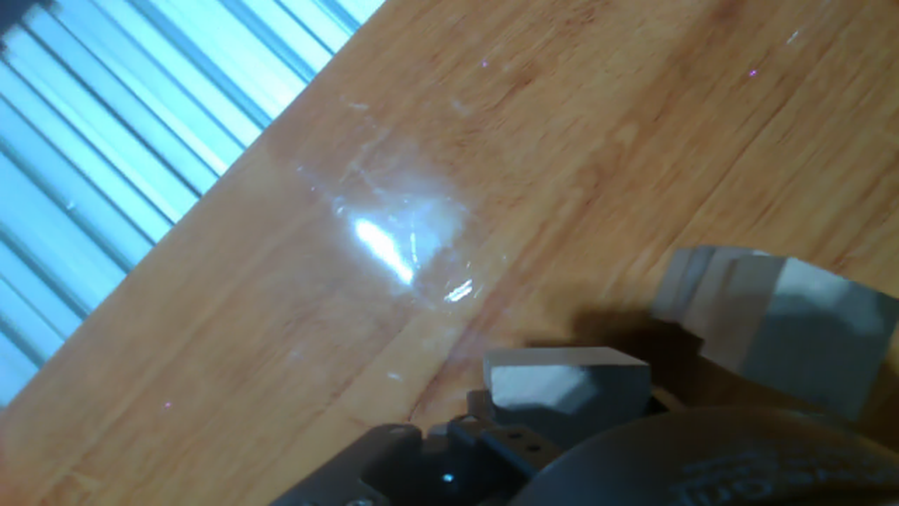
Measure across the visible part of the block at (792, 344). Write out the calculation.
Real span: about 4.9 cm
Edges: (775, 388), (823, 270)
Apparent span = sqrt((823 - 775)^2 + (388 - 270)^2) = 127 px
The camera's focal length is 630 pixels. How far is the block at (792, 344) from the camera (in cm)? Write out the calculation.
Distance from the camera = focal length * real span / apparent span = 630 * 4.9 / 127 = 24.3 cm
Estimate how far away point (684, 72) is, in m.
0.439
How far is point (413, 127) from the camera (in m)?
0.443
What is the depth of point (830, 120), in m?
0.437
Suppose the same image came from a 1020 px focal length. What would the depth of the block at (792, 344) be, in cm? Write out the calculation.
Distance from the camera = focal length * real span / apparent span = 1020 * 4.9 / 127 = 39.4 cm
